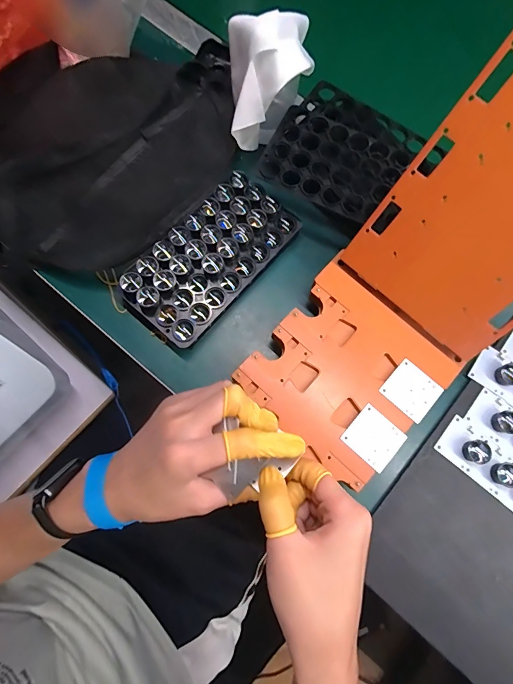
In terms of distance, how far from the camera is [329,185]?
38.2 cm

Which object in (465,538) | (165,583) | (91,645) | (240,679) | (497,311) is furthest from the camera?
(240,679)

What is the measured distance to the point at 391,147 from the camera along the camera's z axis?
39.8 cm

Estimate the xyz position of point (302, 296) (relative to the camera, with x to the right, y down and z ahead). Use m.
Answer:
(0.053, -0.052, 0.415)

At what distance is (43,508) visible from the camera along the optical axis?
11.22 inches

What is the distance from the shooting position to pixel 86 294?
0.398m

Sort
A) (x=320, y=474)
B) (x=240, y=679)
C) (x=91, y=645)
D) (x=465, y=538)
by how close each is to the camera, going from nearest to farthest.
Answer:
(x=320, y=474) → (x=465, y=538) → (x=91, y=645) → (x=240, y=679)

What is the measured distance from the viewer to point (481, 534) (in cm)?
35.8

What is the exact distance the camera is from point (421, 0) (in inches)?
26.85

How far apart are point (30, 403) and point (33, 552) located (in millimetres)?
225

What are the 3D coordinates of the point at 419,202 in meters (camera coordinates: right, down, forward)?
(0.143, -0.122, 0.317)

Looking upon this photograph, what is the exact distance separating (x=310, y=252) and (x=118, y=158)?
0.768 feet

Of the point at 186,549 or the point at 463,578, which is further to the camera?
the point at 186,549

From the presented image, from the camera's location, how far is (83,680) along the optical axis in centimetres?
37.8

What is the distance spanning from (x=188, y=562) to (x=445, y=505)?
0.331 meters

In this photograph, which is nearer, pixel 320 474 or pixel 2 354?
pixel 320 474

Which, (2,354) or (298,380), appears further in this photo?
(2,354)

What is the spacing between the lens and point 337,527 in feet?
0.762

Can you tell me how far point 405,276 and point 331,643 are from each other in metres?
0.294

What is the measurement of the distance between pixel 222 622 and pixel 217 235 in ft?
1.630

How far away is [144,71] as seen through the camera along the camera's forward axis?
0.424m

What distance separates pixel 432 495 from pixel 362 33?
909mm

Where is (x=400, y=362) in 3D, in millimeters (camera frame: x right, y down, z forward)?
(143, 20, 360)
